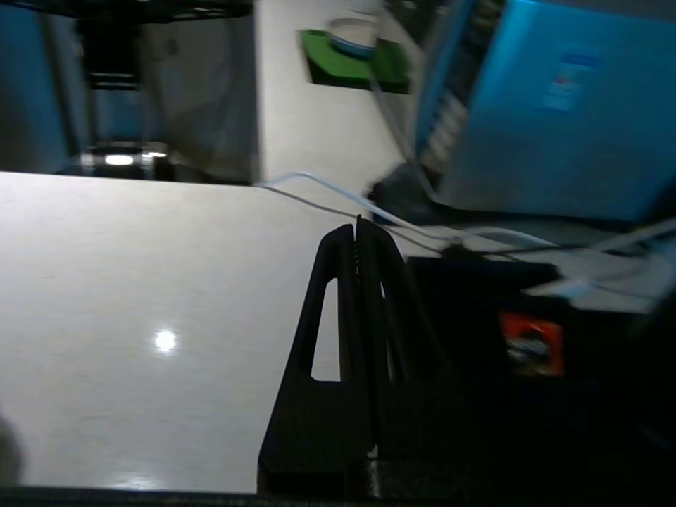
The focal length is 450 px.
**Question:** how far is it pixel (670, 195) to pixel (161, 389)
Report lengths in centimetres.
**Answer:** 70.2 cm

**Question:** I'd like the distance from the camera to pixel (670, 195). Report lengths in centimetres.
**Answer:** 64.8 cm

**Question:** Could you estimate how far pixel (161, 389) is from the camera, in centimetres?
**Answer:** 38.8 cm

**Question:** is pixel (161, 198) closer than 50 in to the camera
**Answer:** yes

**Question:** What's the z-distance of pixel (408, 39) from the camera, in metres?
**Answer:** 0.756 m

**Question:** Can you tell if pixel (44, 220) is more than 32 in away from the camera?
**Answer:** no

